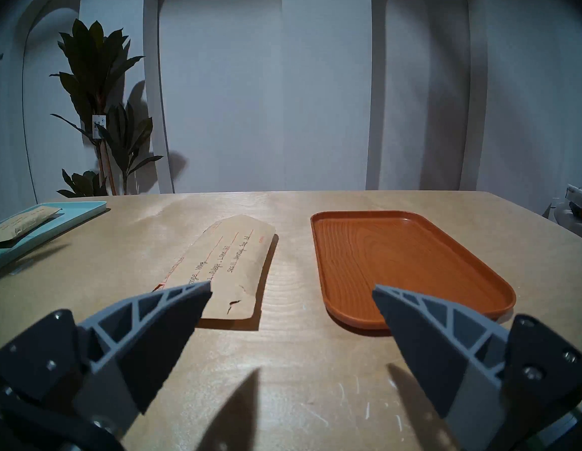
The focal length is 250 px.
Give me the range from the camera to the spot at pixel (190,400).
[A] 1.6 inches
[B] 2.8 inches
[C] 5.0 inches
[C] 5.0 inches

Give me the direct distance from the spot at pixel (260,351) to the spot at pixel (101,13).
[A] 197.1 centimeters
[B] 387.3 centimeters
[A] 197.1 centimeters

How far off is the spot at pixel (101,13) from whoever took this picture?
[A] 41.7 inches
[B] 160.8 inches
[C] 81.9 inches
[A] 41.7 inches

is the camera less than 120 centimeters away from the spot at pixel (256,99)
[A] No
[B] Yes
[A] No

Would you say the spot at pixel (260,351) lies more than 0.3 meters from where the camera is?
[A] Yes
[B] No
[B] No

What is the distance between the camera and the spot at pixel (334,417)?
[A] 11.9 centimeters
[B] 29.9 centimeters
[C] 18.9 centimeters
[A] 11.9 centimeters

